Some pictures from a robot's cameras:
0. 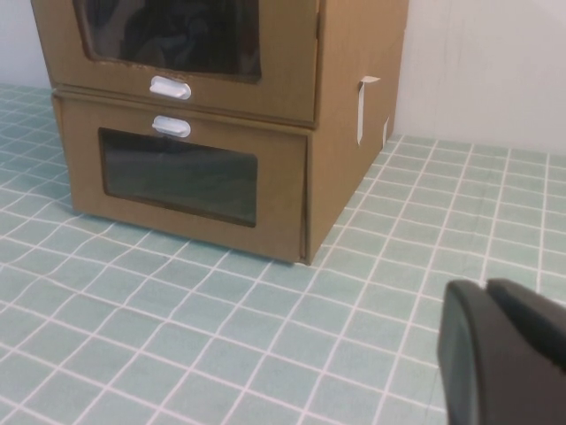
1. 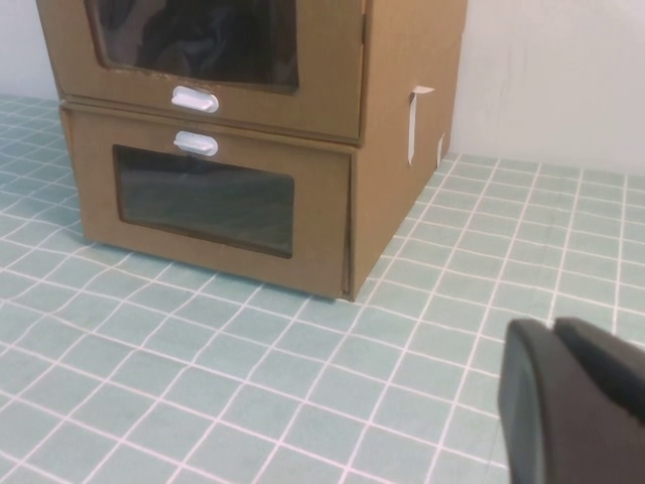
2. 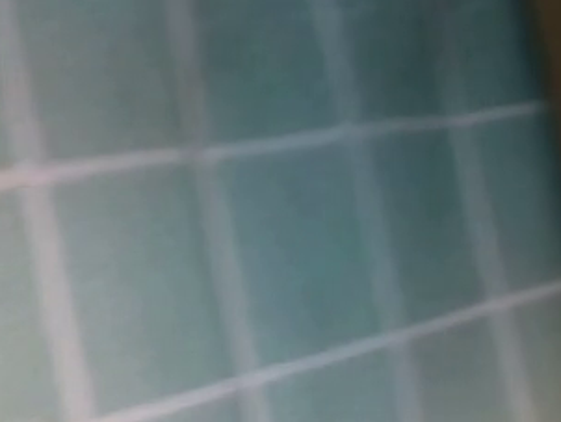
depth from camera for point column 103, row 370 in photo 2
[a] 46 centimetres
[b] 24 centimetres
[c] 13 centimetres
b
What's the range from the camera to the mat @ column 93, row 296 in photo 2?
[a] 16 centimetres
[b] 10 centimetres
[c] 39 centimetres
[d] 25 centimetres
d
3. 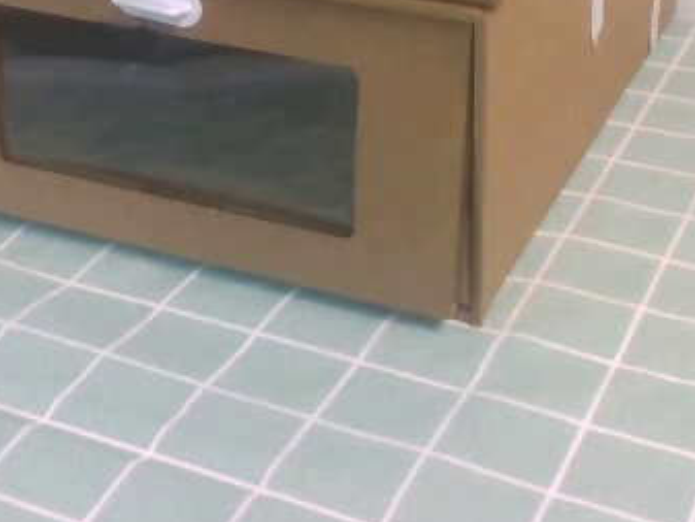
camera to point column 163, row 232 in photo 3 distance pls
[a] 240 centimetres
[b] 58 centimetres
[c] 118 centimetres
b
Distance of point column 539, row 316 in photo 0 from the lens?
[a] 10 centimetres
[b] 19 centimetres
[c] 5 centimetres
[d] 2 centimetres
a
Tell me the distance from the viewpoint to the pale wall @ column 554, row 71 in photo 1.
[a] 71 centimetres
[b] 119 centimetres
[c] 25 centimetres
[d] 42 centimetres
a
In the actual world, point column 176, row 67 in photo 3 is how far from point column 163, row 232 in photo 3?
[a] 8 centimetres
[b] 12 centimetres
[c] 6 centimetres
a
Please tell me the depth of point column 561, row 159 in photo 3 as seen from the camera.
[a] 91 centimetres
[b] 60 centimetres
b
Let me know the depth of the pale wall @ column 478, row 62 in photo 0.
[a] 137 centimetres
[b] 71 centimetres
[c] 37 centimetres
b
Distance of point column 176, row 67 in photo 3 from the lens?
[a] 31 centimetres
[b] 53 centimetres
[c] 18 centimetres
b
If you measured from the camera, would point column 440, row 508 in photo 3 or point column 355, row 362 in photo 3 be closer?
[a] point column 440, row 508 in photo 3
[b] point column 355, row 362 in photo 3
a
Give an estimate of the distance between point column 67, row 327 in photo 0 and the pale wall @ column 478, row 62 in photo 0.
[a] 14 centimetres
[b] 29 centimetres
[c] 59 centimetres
c
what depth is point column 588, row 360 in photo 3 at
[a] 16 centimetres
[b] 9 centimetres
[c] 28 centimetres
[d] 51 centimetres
d
